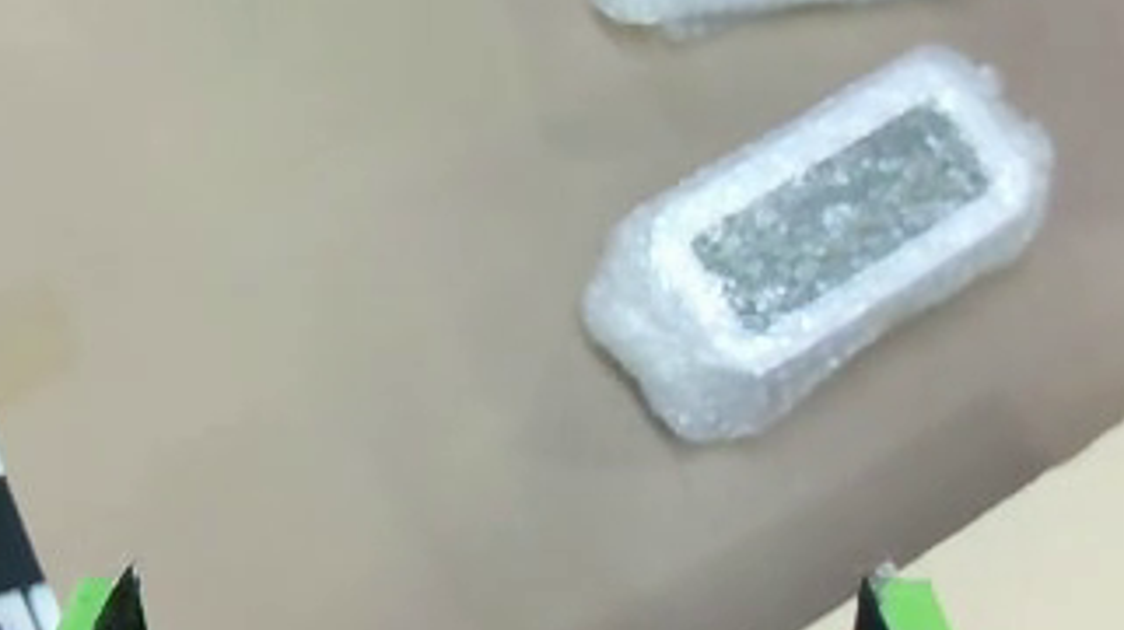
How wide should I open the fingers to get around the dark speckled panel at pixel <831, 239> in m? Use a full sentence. A grasp on the dark speckled panel at pixel <831, 239> requires a jaw opening of about 0.040 m.
